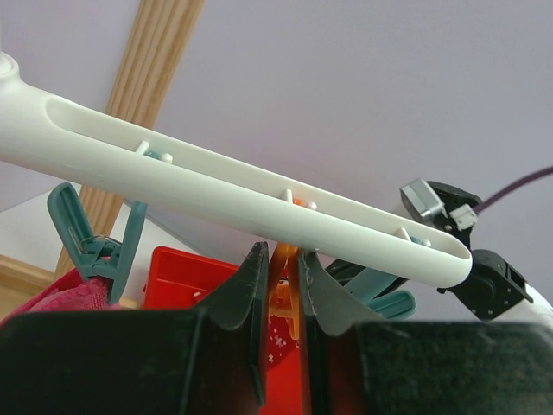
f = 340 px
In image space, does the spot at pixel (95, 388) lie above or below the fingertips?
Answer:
Below
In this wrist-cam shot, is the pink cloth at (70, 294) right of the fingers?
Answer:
No
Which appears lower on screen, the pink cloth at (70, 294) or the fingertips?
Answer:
The pink cloth at (70, 294)
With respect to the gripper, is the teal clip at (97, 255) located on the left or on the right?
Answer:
Left
